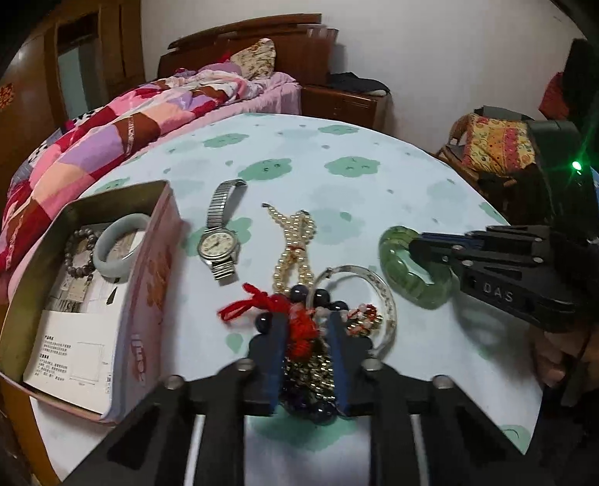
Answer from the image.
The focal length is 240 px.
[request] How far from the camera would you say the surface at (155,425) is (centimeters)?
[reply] 4.7 cm
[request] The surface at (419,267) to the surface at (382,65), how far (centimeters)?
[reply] 184.5 cm
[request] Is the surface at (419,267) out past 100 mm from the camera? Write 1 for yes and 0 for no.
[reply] 1
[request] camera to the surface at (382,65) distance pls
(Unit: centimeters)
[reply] 132.4 cm
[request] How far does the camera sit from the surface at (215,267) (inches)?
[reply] 6.9 in
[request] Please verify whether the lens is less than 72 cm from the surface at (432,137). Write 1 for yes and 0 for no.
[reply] 0
